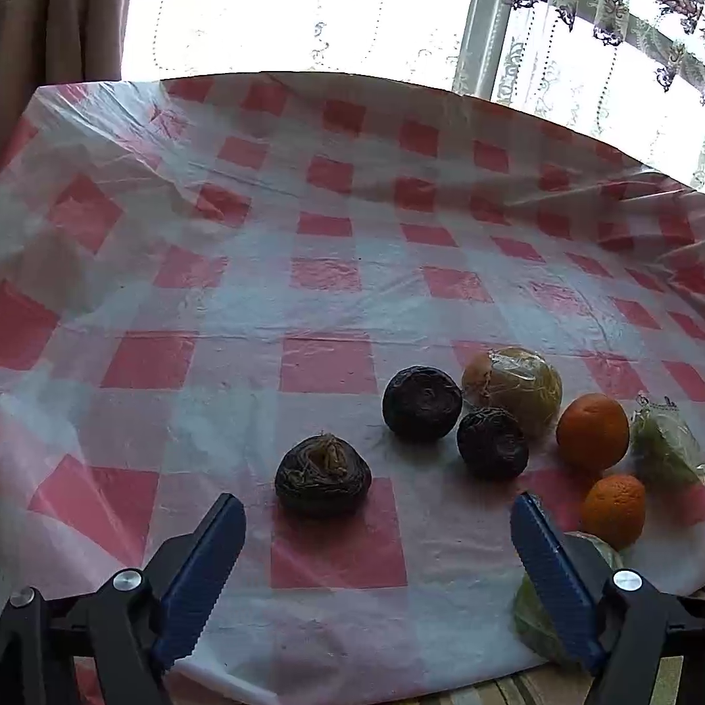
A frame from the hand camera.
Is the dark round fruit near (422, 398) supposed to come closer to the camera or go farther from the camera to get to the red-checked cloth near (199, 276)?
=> Farther.
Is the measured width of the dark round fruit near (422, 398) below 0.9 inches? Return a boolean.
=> False
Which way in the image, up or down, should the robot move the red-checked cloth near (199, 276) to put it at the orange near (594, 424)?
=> Down.
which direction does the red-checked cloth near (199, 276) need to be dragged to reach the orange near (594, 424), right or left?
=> Right.
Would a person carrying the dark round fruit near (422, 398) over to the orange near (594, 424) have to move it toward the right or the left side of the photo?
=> Right.
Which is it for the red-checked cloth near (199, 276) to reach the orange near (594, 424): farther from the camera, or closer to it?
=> Closer.
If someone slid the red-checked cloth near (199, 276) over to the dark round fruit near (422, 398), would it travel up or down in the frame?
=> Down.
